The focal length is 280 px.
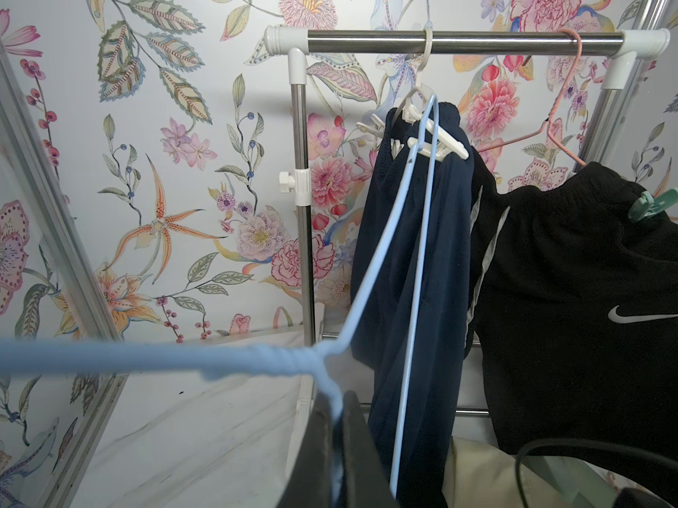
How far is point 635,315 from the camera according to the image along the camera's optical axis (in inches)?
12.53

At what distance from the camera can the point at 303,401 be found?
1.647 ft

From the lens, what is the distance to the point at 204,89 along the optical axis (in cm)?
49.5

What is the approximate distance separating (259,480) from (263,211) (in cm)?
44.9

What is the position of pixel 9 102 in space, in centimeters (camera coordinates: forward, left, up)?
(41.9, 49.5, 21.3)

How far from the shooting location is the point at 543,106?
667 mm

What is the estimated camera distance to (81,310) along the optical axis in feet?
1.875

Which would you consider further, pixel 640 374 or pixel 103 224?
pixel 103 224

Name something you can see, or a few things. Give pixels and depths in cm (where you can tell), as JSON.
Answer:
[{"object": "black fabric shorts", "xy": [595, 263], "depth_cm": 32.7}, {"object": "blue hanger", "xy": [111, 358]}, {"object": "pale teal plastic clip", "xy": [652, 204], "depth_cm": 29.4}]

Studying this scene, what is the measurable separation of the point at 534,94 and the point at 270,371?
2.722 ft

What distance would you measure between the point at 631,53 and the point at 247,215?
62.6 cm

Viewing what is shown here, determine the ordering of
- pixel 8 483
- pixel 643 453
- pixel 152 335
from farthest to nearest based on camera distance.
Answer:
pixel 152 335
pixel 8 483
pixel 643 453

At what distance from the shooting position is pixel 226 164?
55.8cm

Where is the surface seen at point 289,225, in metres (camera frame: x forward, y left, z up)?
(0.646, 0.113, 0.063)

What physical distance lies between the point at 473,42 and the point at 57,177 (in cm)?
68.1

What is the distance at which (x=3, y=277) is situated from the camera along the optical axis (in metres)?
0.425

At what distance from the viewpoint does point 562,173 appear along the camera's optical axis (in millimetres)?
759

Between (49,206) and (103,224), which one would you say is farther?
(103,224)
